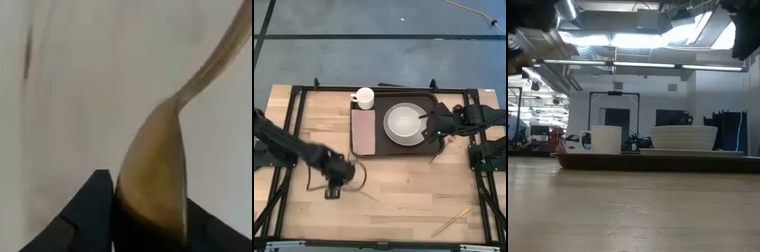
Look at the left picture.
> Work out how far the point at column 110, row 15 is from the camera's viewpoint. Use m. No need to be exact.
0.18
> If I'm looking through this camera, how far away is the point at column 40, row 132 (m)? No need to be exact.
0.18
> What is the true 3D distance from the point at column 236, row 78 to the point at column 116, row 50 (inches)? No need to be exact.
3
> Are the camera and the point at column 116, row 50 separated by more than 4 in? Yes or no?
Yes.
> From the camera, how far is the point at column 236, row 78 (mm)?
212
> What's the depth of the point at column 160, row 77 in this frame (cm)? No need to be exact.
20
